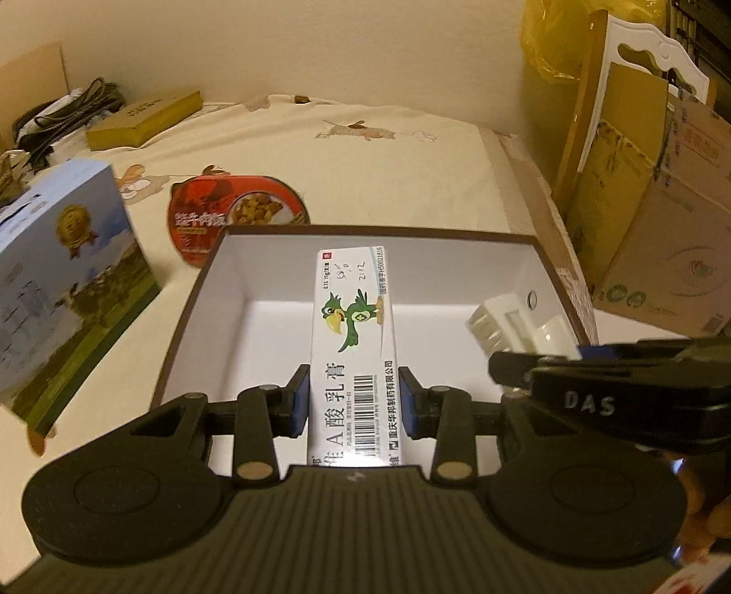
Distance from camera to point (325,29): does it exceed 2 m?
Nope.
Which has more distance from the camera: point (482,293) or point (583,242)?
Point (583,242).
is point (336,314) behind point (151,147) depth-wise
Nope.
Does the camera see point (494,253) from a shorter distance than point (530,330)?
Nope.
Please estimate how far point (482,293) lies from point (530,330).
0.229 m.
